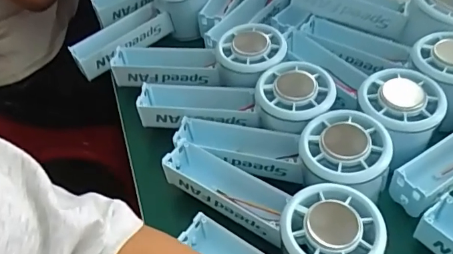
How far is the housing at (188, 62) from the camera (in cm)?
38.9
